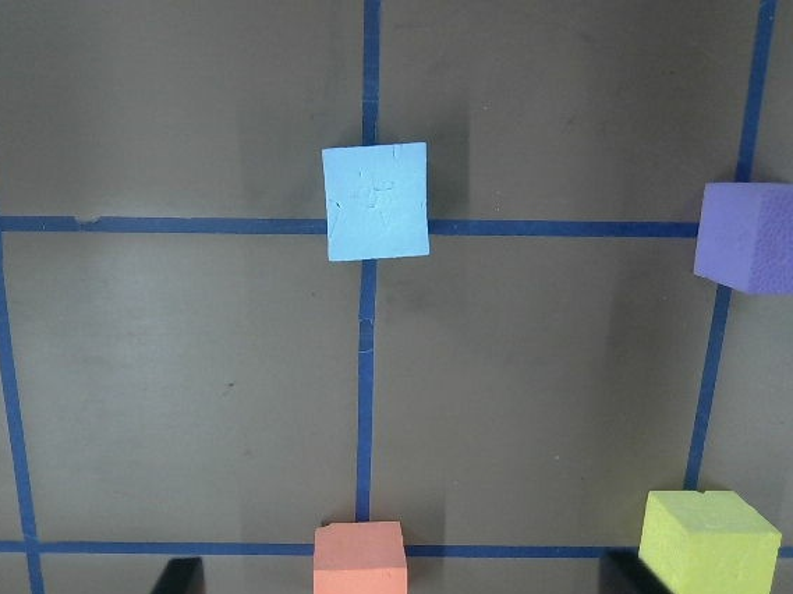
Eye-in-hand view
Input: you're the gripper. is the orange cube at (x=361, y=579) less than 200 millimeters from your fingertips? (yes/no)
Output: no
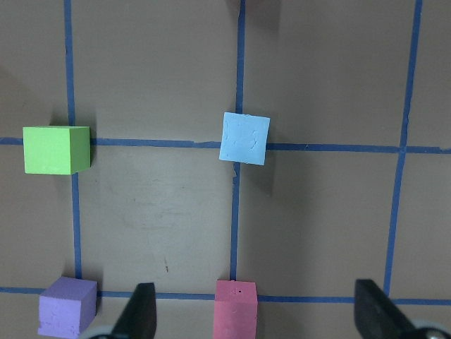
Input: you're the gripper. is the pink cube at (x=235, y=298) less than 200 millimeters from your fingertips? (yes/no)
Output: no
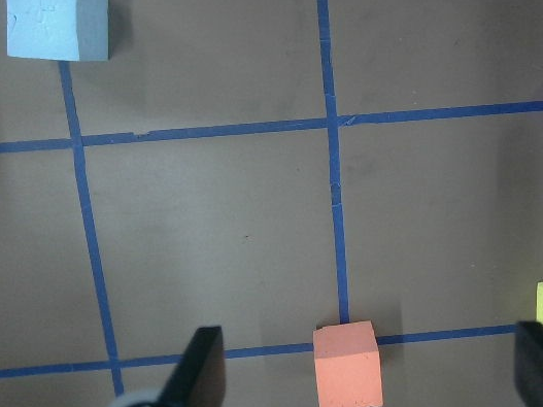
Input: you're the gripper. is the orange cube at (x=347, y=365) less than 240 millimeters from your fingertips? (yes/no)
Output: no
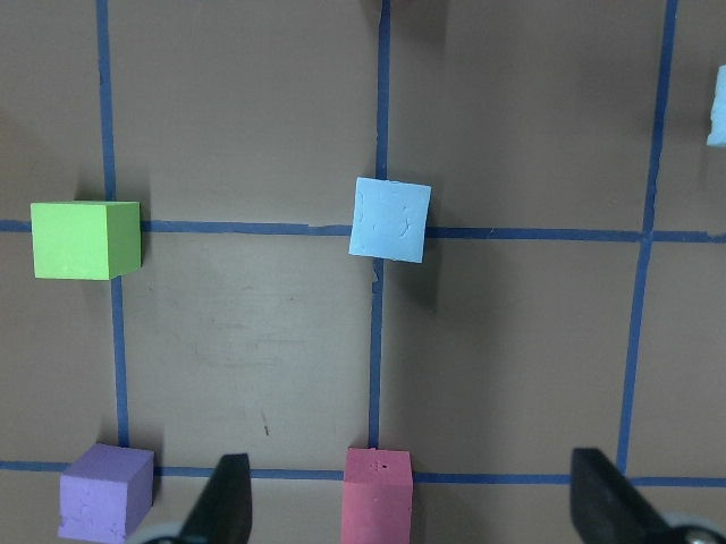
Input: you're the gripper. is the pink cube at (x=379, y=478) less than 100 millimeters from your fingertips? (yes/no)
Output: no
